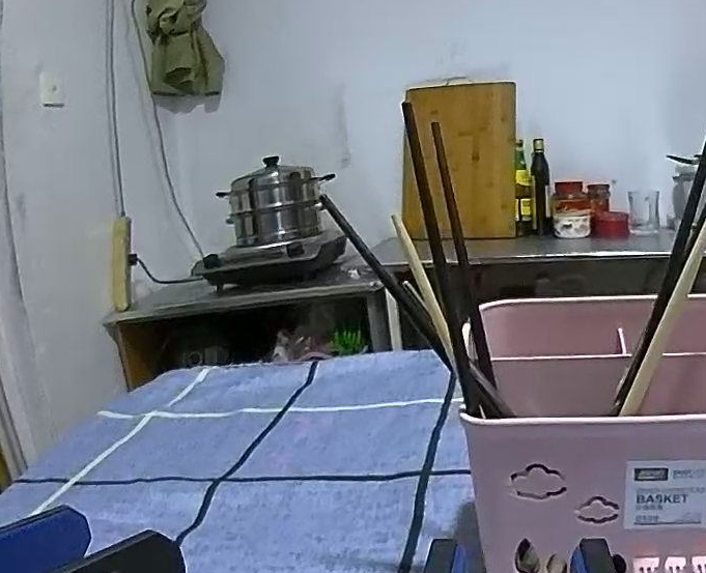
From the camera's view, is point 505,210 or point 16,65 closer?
point 16,65

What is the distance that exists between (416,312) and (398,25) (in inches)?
65.21

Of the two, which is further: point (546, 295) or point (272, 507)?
point (546, 295)

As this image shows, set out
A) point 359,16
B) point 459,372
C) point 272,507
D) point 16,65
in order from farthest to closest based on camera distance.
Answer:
1. point 359,16
2. point 16,65
3. point 272,507
4. point 459,372

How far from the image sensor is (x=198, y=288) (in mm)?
1618

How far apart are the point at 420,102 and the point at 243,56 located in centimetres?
57.9

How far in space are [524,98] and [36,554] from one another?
5.644 ft

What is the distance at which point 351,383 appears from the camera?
661 millimetres

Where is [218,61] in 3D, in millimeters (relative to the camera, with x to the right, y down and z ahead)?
(-440, -695, 1866)

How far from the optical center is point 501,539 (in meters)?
0.264

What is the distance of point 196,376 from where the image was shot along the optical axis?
769 millimetres

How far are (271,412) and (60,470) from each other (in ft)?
0.716

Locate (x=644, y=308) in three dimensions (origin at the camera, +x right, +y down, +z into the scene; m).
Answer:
(0.150, 0.008, 0.308)

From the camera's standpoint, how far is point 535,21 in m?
1.642

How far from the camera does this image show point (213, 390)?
712mm

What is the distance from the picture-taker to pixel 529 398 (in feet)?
0.948

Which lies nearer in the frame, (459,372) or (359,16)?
(459,372)

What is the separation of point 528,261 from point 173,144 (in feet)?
3.876

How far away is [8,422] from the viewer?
132.3cm

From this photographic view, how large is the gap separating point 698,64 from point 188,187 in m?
1.539

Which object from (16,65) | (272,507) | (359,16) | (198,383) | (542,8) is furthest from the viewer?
(359,16)

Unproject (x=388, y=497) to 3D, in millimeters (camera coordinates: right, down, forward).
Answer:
(21, 139, 407)

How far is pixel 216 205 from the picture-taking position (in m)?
1.963
